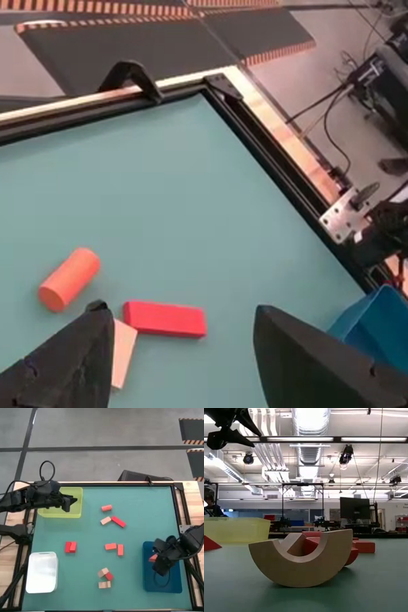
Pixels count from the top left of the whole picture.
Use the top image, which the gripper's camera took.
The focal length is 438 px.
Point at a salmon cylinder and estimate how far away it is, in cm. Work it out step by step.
Pixel: (70, 278)
Endpoints: (43, 306), (95, 253)
Size in the image = sqrt((95 - 43)^2 + (306 - 253)^2) = 74 px
True size ≈ 6.9 cm
Distance from the camera = focal length * true size / size in the image = 438 * 6.9 / 74 = 40.8 cm
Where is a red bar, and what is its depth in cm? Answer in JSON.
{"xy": [163, 319], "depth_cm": 43.5}
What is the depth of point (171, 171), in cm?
58.1
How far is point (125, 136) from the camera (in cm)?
56.9
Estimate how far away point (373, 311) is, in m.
0.608
